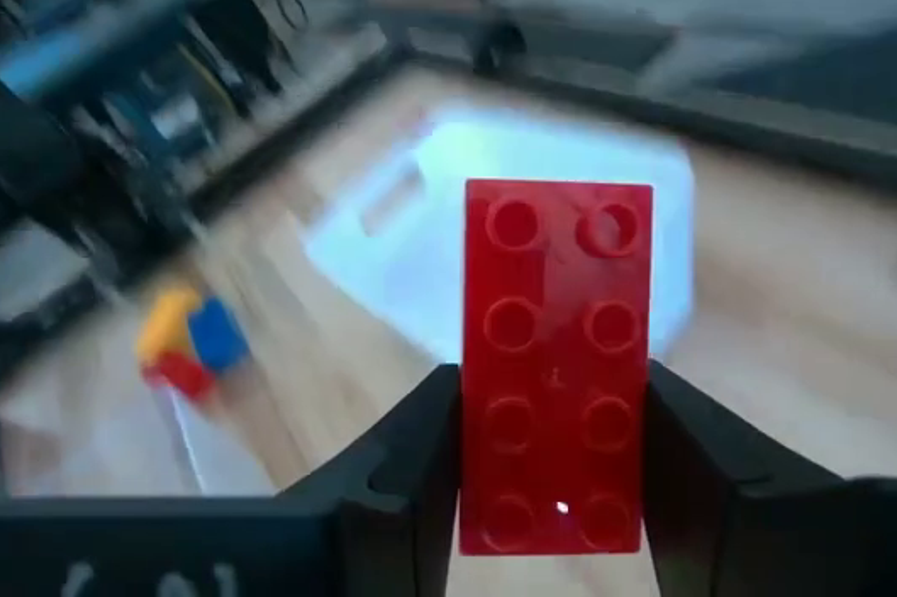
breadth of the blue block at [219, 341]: 3.5cm
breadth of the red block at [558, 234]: 3.0cm
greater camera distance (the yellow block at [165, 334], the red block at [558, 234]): the yellow block
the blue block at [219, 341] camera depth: 42.1cm
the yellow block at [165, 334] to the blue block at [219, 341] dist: 6.9cm
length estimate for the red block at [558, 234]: 6.1cm
